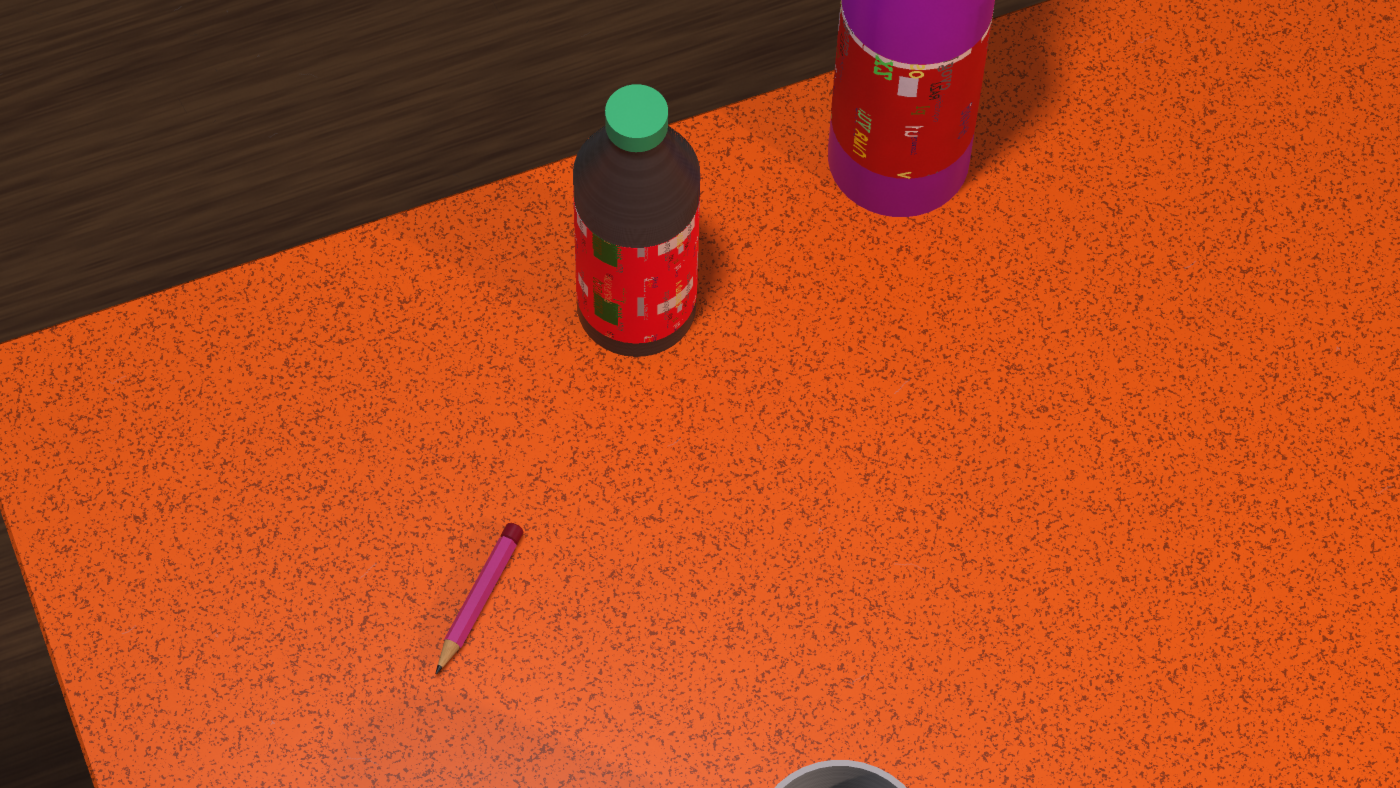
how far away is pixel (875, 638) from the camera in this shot 1.85 m
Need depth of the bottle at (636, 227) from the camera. 1.80 m
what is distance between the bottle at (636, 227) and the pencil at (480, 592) 0.20 m
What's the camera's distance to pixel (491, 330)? 1.93 m
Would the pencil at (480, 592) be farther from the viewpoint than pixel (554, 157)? No
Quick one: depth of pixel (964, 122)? 1.90 m
